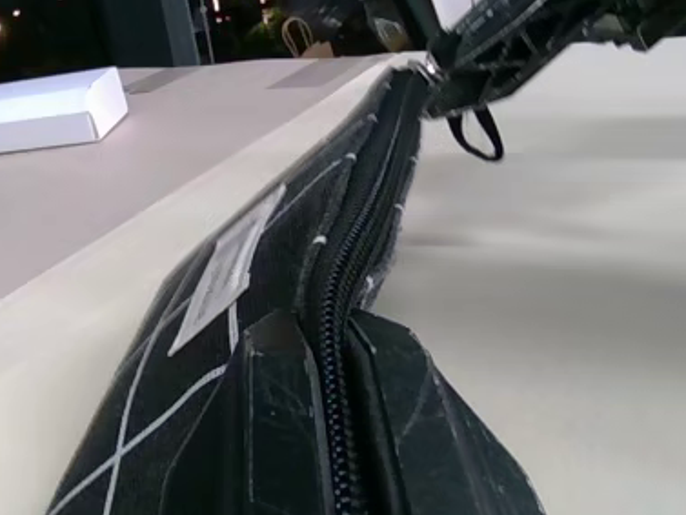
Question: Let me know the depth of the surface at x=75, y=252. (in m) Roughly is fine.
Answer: 0.36 m

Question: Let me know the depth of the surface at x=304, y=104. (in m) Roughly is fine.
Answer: 0.59 m

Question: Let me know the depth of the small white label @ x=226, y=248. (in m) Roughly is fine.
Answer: 0.16 m

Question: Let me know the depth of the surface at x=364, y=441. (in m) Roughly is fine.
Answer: 0.07 m

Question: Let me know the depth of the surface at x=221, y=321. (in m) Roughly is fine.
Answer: 0.13 m

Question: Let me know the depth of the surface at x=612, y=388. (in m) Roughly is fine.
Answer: 0.21 m

